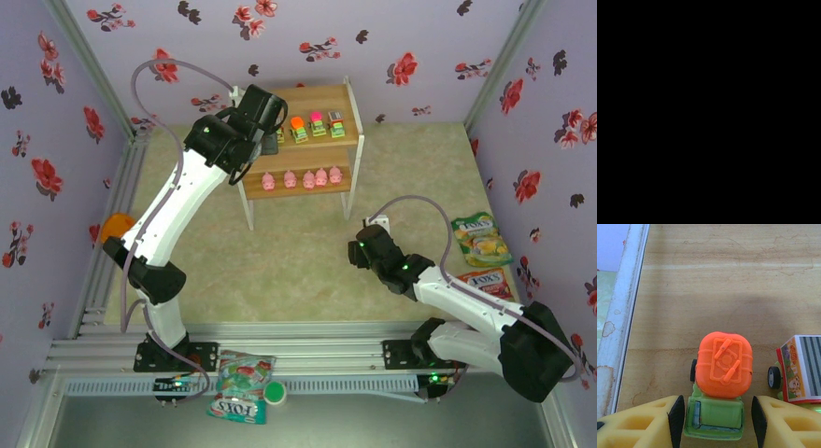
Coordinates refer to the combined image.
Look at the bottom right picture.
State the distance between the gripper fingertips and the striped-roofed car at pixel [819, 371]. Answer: 49 mm
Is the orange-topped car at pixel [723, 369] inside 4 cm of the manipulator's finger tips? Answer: yep
